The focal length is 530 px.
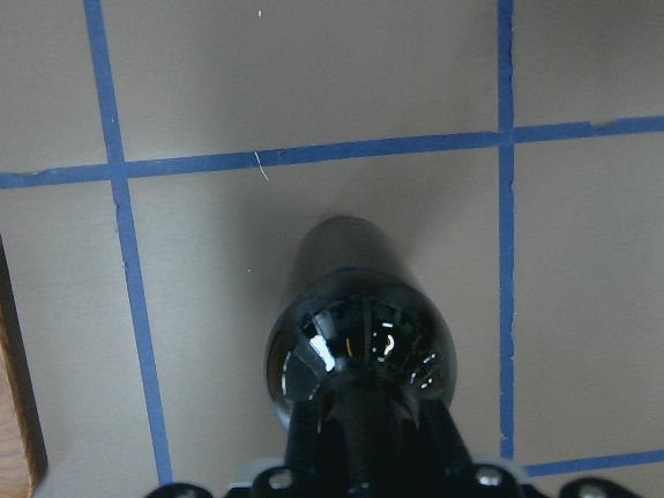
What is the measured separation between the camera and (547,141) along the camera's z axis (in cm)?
33.7

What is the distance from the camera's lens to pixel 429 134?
1.088ft

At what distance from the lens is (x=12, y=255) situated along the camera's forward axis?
0.332 m

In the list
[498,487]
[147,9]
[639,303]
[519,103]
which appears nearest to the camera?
[498,487]

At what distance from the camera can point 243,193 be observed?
0.333 metres

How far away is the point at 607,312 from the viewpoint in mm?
366

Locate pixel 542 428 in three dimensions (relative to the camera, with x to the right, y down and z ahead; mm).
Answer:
(150, 127, 383)

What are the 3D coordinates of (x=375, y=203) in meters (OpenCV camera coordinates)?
(0.028, -0.029, 0.339)

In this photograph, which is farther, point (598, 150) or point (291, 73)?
point (598, 150)

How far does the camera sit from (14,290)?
33.7 cm

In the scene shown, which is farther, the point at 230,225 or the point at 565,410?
the point at 565,410

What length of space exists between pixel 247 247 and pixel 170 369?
0.322 ft

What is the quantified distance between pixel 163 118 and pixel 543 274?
0.864 feet

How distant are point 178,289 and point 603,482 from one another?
11.11 inches

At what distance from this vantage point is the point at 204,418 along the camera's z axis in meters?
0.366

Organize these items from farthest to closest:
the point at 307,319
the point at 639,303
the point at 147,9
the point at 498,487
the point at 639,303, the point at 147,9, the point at 307,319, the point at 498,487

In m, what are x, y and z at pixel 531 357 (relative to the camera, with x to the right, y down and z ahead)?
(0.138, 0.075, 0.370)

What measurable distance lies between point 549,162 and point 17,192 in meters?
0.331

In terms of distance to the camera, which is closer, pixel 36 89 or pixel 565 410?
pixel 36 89

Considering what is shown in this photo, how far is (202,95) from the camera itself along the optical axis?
1.044 ft

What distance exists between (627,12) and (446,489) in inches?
12.77

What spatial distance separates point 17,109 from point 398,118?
228mm

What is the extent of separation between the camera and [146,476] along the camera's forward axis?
373 millimetres
